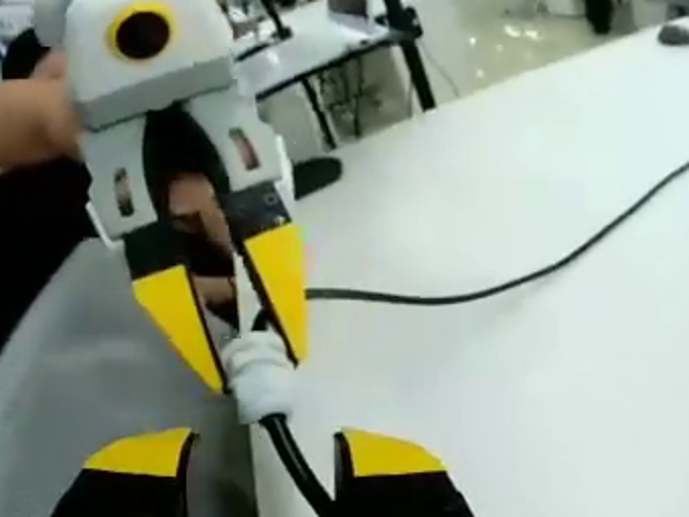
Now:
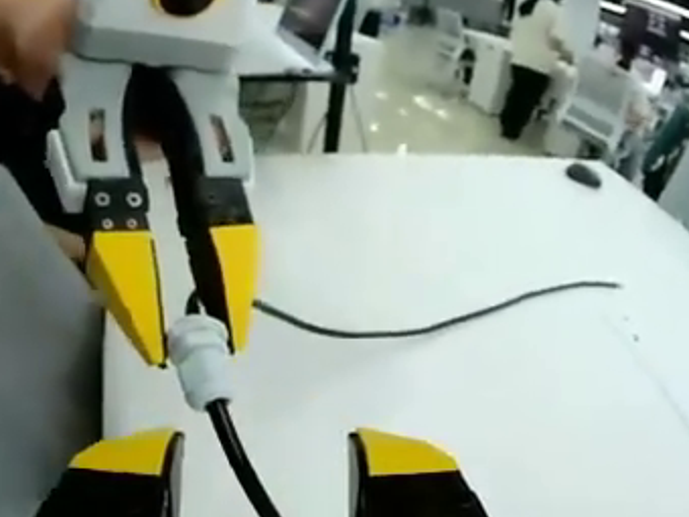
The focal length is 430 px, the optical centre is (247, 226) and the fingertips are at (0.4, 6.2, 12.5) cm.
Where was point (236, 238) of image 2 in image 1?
[271, 243]
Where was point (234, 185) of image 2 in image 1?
[264, 190]
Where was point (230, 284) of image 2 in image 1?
[274, 292]
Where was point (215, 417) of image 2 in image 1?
[272, 431]
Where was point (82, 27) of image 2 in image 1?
[76, 104]
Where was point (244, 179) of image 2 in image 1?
[275, 180]
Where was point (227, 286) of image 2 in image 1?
[272, 295]
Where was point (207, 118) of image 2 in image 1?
[227, 134]
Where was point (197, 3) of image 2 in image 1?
[157, 38]
